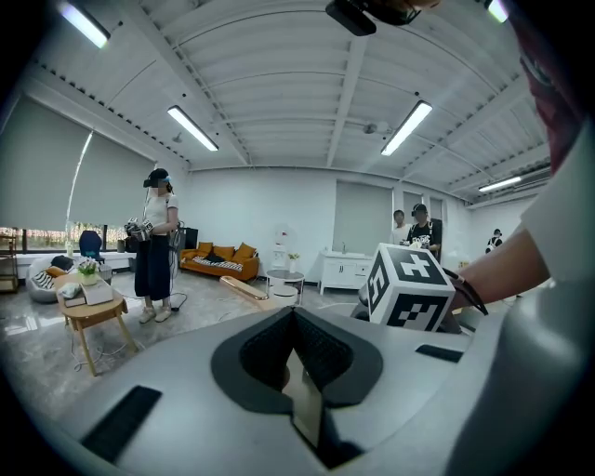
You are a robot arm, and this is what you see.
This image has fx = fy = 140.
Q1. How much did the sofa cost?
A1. Can't tell from the photo.

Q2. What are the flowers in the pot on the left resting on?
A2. The flowers are on a wooden table.

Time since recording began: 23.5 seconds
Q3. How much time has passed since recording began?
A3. 23.5 seconds have passed since recording began.

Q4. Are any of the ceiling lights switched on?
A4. Yes, they are.

Q5. Could you tell me how far apart the surface at (222,297) and the surface at (327,268) really are in meters? Leave out the unit.
A5. 1.88

Q6. Is the orange sofa near (219,260) or is the surface at (239,128) the farther one from the camera?
A6. orange sofa near (219,260)

Q7. What's the 3D distance the orange sofa near (219,260) to the surface at (420,187) in meters? Leave out the unit.
A7. 5.32

